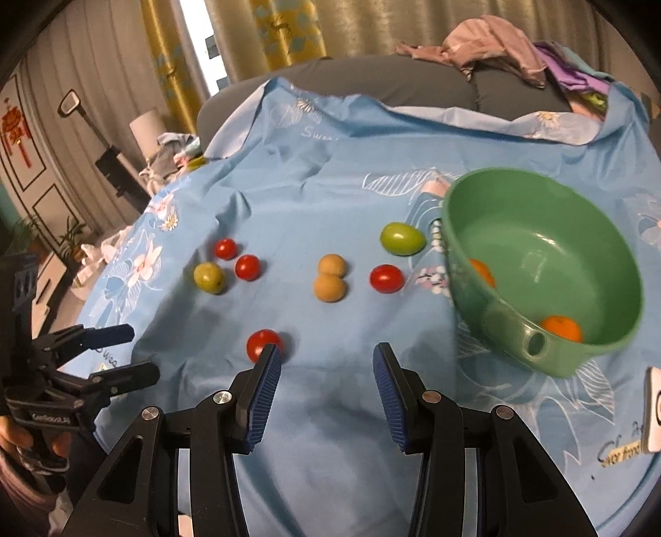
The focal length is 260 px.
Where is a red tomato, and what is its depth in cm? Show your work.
Location: (386, 278)
Edge pixels: (369, 279), (404, 279)
Apparent size = 404 - 369 = 35 px
True size: about 3.1 cm
Distance from the camera = focal length * true size / apparent size = 260 * 3.1 / 35 = 23.0 cm
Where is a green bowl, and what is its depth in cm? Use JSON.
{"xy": [531, 263], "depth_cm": 20.3}
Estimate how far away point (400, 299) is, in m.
0.214
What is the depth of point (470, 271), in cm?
13.7
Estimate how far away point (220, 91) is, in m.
0.566
